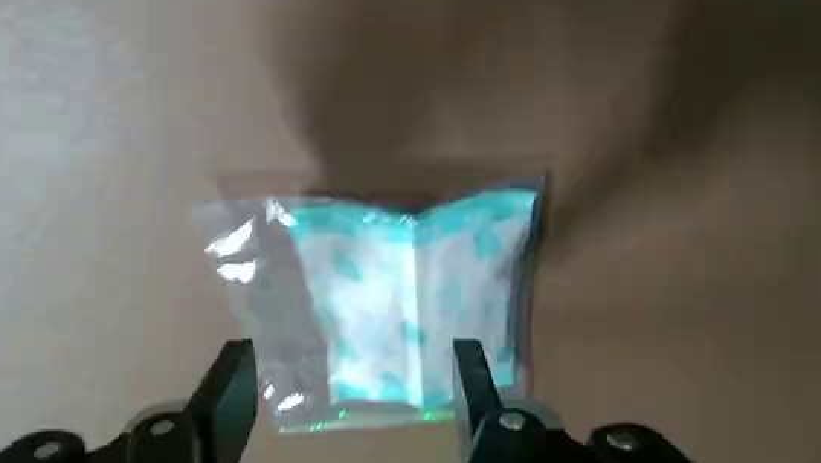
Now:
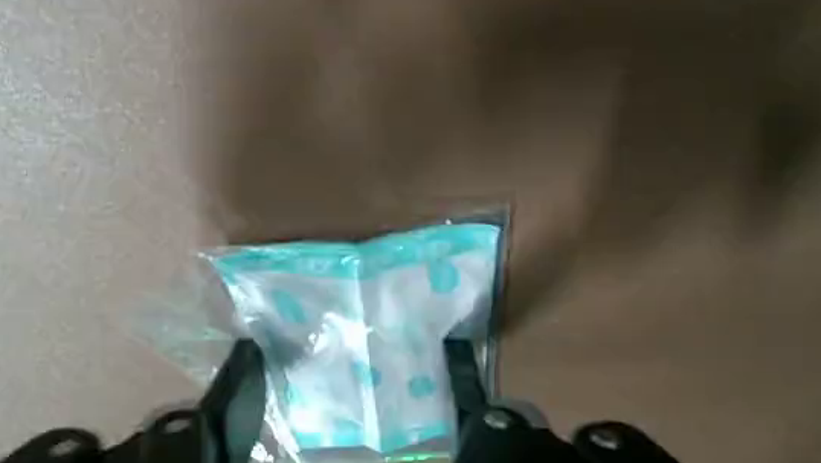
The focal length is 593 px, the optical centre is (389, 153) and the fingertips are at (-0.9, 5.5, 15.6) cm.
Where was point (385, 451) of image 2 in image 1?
[426, 407]
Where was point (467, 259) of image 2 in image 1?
[507, 226]
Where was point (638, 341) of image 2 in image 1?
[665, 299]
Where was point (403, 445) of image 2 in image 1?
[444, 401]
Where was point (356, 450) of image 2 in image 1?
[398, 405]
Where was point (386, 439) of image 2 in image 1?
[428, 395]
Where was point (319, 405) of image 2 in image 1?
[369, 360]
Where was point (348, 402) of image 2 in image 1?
[396, 359]
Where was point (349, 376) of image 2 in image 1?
[398, 334]
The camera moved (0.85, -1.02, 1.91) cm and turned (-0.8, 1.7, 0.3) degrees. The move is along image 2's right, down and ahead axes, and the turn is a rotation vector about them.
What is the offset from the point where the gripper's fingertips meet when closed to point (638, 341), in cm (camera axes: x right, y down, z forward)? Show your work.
Match in image 1: (665, 299)
Lens distortion: small
Without the rotation = (665, 299) rotated by (0.8, -1.7, -0.3) degrees = (644, 287)
Parallax in y = 287 - 341 = -54 px
Pixels from centre = 287 - 153 = 134 px
Depth = (focal length * move down - pixels from centre * move ahead) / parallax = (593 * (-1.02) - 134 * 1.91) / (-54) = (-604.86 - 255.94) / (-54) = -860.8 / (-54) = 15.9 cm
Right of the camera = (x - centre x) * depth / focal length = (638 - 389) * 15.9 / 593 = 6.7 cm
Down from the camera = (y - centre y) * depth / focal length = (341 - 153) * 15.9 / 593 = 5.0 cm
Offset = (right, down, depth) - fingertips = (6.7, 5.0, 15.9) - (-0.9, 5.5, 15.6) = (7.6, -0.5, 0.3) cm
Between the fingers? no
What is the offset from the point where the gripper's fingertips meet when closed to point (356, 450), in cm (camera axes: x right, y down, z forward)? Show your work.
Match in image 1: (398, 405)
Lens distortion: small
Without the rotation = (398, 405) rotated by (0.8, -1.7, -0.3) degrees = (382, 395)
Parallax in y = 395 - 450 = -55 px
Pixels from centre = 395 - 153 = 242 px
Depth = (focal length * move down - pixels from centre * move ahead) / parallax = (593 * (-1.02) - 242 * 1.91) / (-55) = (-604.86 - 462.22) / (-55) = -1067.08 / (-55) = 19.4 cm
Right of the camera = (x - centre x) * depth / focal length = (356 - 389) * 19.4 / 593 = -1.1 cm
Down from the camera = (y - centre y) * depth / focal length = (450 - 153) * 19.4 / 593 = 9.7 cm
Offset = (right, down, depth) - fingertips = (-1.1, 9.7, 19.4) - (-0.9, 5.5, 15.6) = (-0.2, 4.2, 3.8) cm
Between the fingers? no
